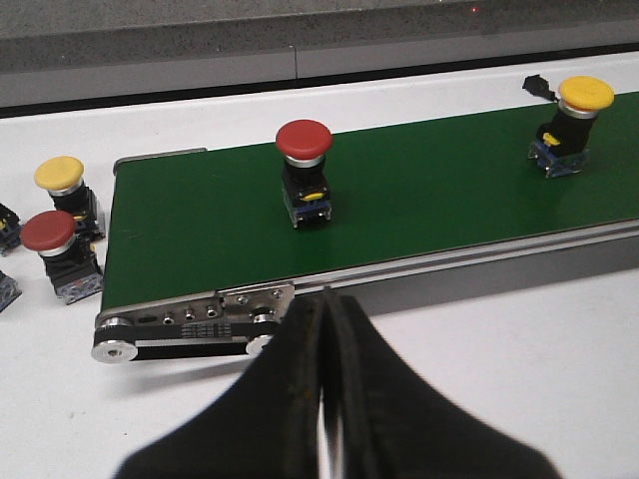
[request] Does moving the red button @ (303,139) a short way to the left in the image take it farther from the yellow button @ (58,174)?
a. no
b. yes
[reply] a.
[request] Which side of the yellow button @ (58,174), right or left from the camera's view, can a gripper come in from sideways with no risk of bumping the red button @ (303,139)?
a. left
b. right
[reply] a.
